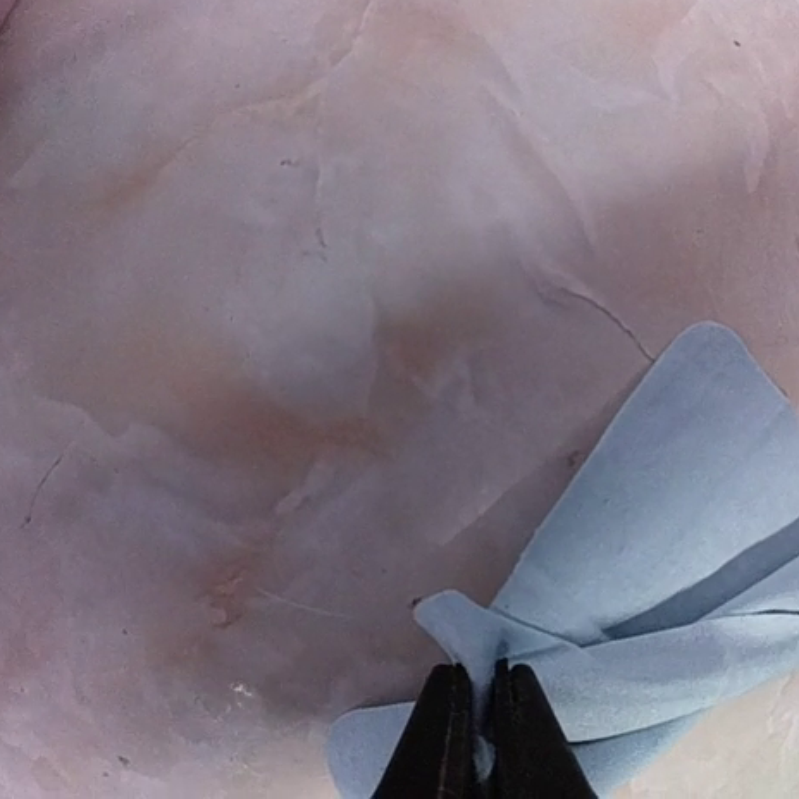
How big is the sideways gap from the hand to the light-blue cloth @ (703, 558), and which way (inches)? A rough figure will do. 2 in to the right
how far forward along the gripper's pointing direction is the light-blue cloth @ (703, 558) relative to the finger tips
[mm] 28 mm
